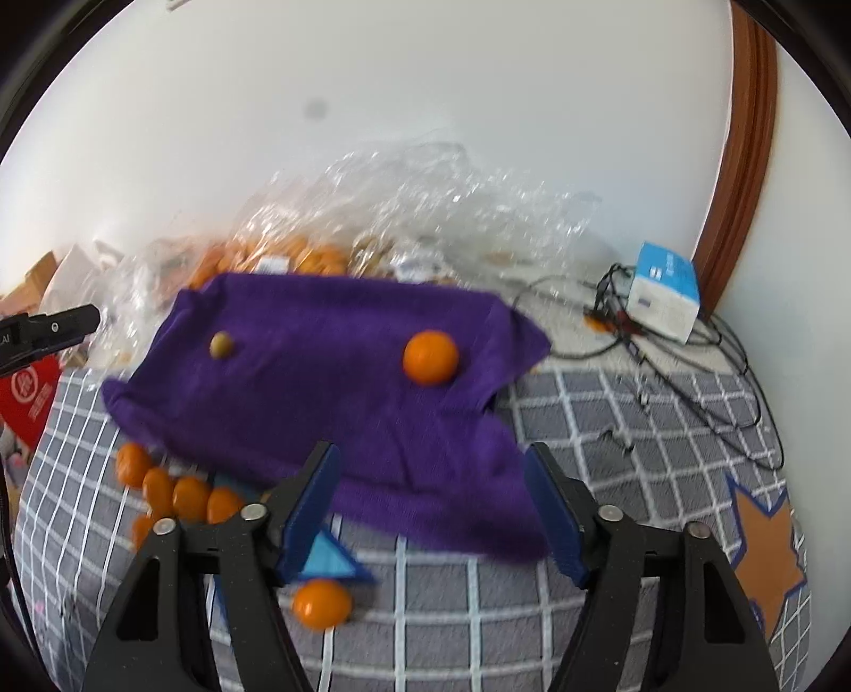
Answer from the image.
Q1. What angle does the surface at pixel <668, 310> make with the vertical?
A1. 3 degrees

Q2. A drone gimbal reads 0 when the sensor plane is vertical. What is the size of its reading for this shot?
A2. 44 degrees

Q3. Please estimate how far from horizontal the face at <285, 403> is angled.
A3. 2 degrees

